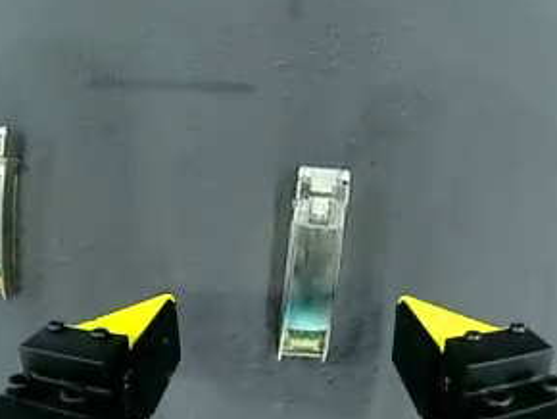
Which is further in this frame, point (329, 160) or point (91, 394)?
point (329, 160)

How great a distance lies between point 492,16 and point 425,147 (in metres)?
0.06

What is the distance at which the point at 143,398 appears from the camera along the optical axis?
0.283ft

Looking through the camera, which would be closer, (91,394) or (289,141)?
(91,394)

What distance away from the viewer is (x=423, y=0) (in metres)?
0.12

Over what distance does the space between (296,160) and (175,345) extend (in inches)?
2.60

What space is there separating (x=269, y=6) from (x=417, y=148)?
6.4cm

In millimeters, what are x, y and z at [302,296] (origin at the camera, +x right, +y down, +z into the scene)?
(7, 25, 115)

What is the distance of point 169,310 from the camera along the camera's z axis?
0.11 m

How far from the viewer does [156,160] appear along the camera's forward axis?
0.12m

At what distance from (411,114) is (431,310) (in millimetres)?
59

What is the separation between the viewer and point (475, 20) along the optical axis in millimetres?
116

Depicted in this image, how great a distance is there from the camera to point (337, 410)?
0.403 ft

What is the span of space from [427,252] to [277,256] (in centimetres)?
4.7

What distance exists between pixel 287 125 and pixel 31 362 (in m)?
0.09

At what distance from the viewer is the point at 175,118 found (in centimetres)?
11.6

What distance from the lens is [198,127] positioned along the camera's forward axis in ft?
0.38

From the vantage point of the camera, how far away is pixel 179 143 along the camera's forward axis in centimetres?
11.7

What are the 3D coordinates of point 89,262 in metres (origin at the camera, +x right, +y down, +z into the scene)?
(-0.060, 0.018, 0.118)

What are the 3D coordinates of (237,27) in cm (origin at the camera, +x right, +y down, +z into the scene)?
(-1.3, -5.5, 11.5)

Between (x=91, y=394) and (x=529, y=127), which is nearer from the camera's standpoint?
(x=91, y=394)
